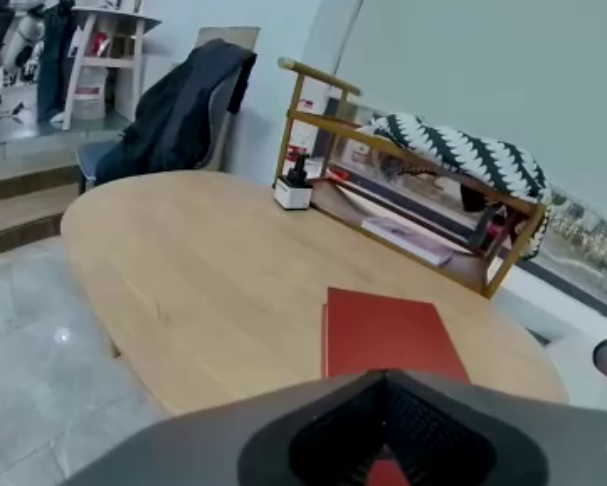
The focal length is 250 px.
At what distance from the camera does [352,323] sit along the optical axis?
29.1 cm

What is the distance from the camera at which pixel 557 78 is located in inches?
18.99

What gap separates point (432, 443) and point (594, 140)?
1.075 metres

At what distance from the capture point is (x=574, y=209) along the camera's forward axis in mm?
637

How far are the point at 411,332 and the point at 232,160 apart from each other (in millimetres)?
1312

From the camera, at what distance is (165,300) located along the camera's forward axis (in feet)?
1.043

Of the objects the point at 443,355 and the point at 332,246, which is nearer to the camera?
the point at 443,355

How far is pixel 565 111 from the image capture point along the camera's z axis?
497 millimetres

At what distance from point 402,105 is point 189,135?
78.7 centimetres

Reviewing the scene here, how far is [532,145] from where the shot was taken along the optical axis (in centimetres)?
61.2

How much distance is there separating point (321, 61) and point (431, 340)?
1.165m

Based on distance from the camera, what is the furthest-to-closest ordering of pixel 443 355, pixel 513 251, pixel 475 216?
pixel 475 216, pixel 513 251, pixel 443 355

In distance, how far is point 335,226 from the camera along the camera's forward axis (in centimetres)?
60.9

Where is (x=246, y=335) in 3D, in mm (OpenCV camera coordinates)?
(-69, 106, 295)

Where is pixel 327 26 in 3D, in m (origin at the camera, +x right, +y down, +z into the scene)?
(0.038, -0.911, 0.889)

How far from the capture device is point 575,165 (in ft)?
1.702

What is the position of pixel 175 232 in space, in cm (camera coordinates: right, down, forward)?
(-22.4, -1.7, 44.9)

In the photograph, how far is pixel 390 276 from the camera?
1.504ft

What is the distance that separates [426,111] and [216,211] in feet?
2.754

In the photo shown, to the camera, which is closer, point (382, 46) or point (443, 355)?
point (443, 355)

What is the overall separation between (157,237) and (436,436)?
0.470 metres

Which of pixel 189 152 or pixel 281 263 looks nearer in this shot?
pixel 281 263

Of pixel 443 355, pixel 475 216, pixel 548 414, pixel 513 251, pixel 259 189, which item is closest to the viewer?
pixel 548 414
